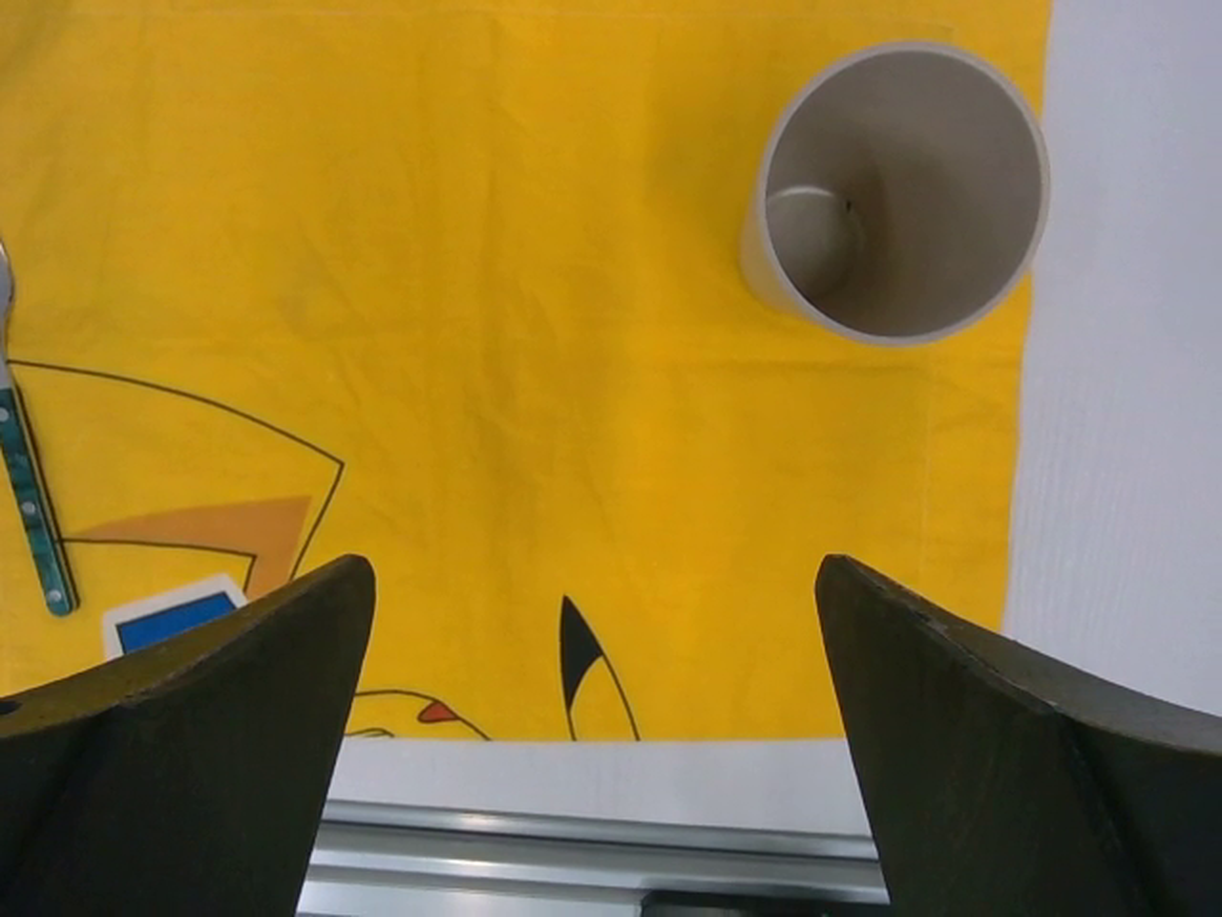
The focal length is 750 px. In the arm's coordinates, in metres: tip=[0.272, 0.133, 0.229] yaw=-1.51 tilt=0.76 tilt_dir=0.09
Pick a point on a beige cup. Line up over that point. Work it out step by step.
Beige cup: pixel (900, 190)
Going straight down, the gripper lands at: (608, 458)
Gap right in the image ≈ 0.117 m
Gap up in the image ≈ 0.114 m
Image right, in the arm's axes = (cos(yaw), sin(yaw)) = (cos(-1.51), sin(-1.51)) = (0.061, -0.998)
Image up, in the arm's axes = (-sin(yaw), cos(yaw)) = (0.998, 0.061)
Move = gap right · image right + gap up · image up = 0.117 · (0.061, -0.998) + 0.114 · (0.998, 0.061) = (0.121, -0.110) m
Target = tip + move = (0.272, 0.133) + (0.121, -0.110) = (0.393, 0.023) m
Distance to move = √(0.121² + (-0.110)²) = 0.164 m
Lined up before the move (within 0.02 m)? 0.164 ≥ 0.02, so no
